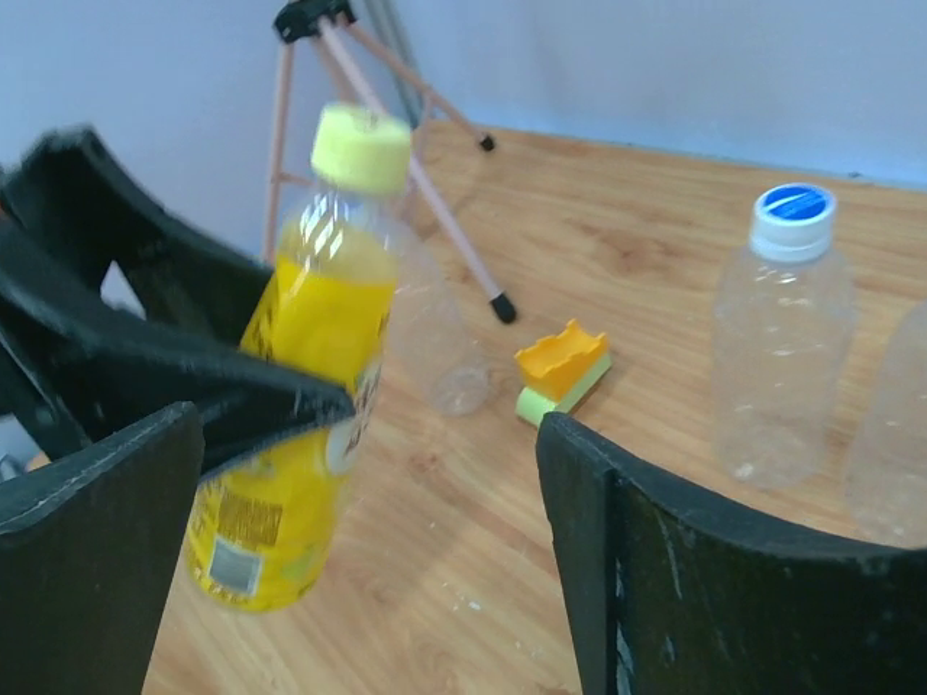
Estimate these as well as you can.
In image terms, which way, left or right, should the gripper shift to go from the yellow cap at column 361, row 144 over to the orange-and-green block at column 567, row 361? -> right
Which way would you flick the orange-and-green block at column 567, row 361, left or right from the camera's view, to widen its gap to the yellow cap at column 361, row 144? -> right
Would the yellow cap at column 361, row 144 need a longer hook than the orange-and-green block at column 567, row 361 to pull it in to the camera? -> no
Assuming the orange-and-green block at column 567, row 361 and the yellow cap at column 361, row 144 were identical in real size, which would cover more pixels, the orange-and-green block at column 567, row 361 or the yellow cap at column 361, row 144? -> the yellow cap
Scanning the photo from top to bottom, do you reach the yellow cap at column 361, row 144 after the slim yellow plastic bottle at column 264, row 520? -> no
